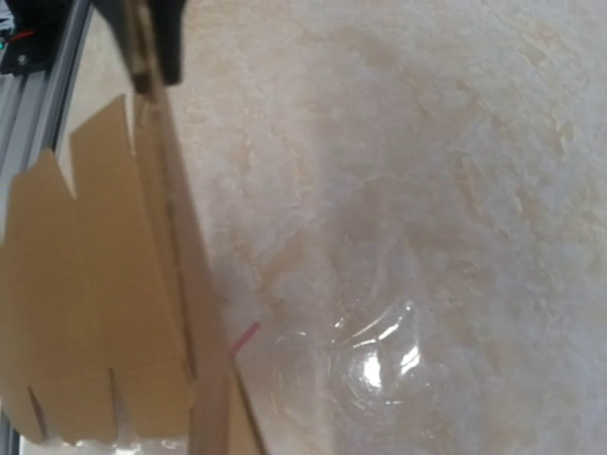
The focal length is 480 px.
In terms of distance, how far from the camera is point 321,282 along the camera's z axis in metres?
0.375

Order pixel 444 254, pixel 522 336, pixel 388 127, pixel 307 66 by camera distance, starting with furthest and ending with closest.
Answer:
pixel 307 66 → pixel 388 127 → pixel 444 254 → pixel 522 336

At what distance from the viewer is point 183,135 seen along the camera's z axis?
1.483 ft

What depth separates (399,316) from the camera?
359 millimetres

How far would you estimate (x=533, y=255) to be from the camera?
1.239ft

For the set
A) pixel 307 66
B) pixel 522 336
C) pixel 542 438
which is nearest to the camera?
pixel 542 438

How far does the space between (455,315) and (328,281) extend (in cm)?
10.2

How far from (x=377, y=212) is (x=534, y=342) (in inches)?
6.44

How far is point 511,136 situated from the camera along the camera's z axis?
17.20 inches

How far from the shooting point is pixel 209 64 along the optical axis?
499mm

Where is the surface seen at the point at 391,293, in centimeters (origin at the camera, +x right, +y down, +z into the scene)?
(7.1, 5.0, 36.8)

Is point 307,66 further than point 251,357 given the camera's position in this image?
Yes

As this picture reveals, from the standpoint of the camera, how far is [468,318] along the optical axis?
0.355 metres

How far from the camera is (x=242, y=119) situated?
1.501 feet

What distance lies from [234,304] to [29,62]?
1.279ft

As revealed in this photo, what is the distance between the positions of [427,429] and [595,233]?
22.7 centimetres

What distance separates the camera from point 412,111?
0.456m

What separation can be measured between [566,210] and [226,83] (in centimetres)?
35.0

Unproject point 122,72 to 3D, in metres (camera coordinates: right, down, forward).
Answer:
(-0.194, -0.171, 0.502)

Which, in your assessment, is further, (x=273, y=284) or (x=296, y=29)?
(x=296, y=29)

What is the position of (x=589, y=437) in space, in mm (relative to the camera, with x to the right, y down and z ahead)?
(213, 153, 306)

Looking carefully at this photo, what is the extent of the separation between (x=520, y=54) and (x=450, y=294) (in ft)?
0.993
